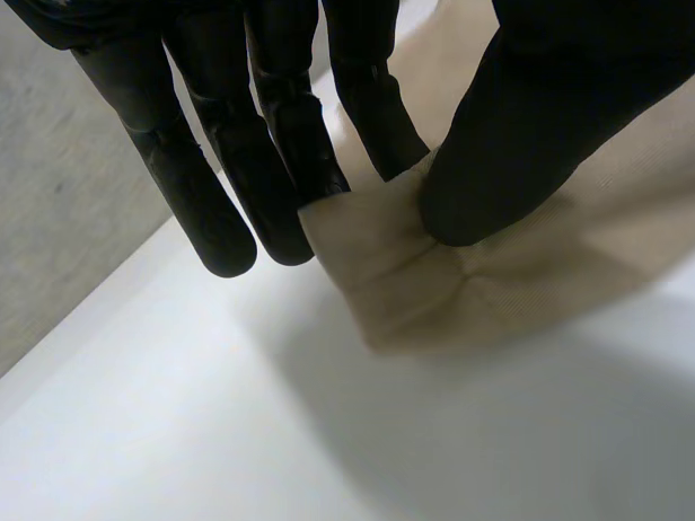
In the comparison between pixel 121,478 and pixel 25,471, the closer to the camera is pixel 121,478.
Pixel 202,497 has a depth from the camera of 14.0 cm.
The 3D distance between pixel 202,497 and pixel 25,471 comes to 16.7 cm.
